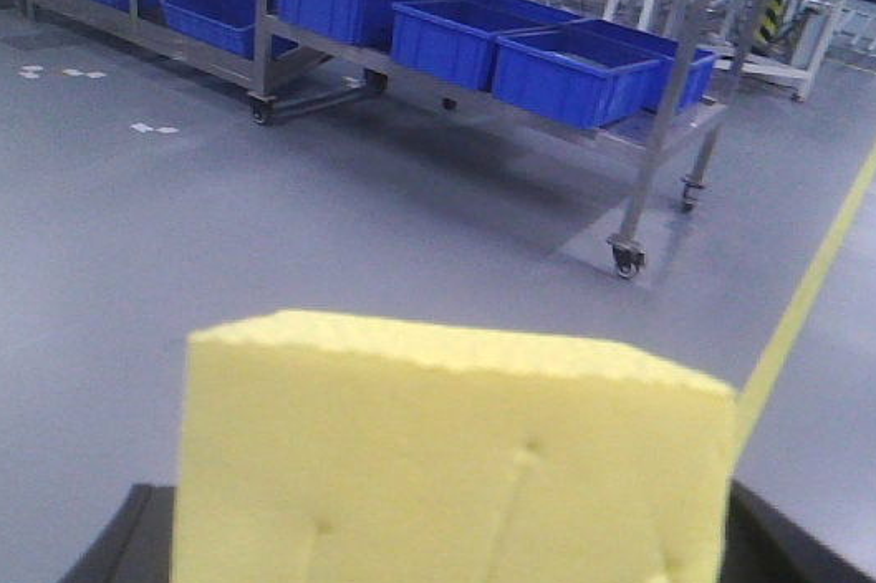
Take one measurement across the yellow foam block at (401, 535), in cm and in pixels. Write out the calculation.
Real size ≈ 5.8 cm
Endpoints: (174, 518), (722, 560)
Apparent size = √((722 − 174)² + (560 − 518)²) = 550 px
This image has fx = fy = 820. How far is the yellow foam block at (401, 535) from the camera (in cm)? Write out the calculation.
Depth = focal length × real size / apparent size = 820 × 5.8 / 550 = 8.6 cm
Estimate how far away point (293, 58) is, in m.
2.99
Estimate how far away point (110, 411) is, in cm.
156.8
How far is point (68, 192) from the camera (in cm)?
230.9
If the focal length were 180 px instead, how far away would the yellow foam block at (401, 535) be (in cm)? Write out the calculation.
Depth = focal length × real size / apparent size = 180 × 5.8 / 550 = 1.9 cm
